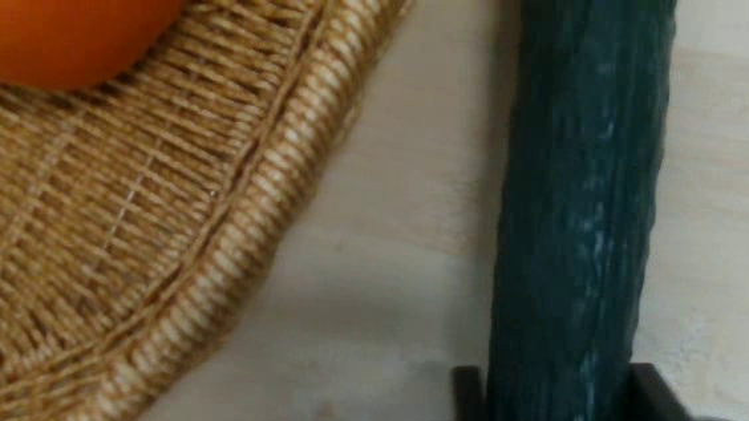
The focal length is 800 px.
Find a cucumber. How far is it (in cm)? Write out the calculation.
Position in the image: (586, 153)
Endpoints: (498, 252), (645, 268)
Apparent span = √((645 − 498)² + (268 − 252)²) = 148 px
True span ≈ 3.2 cm
Distance from the camera = focal length × true span ÷ apparent span = 800 × 3.2 ÷ 148 = 17.3 cm
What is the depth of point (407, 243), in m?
0.224
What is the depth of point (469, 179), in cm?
22.4
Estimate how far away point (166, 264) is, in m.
0.227
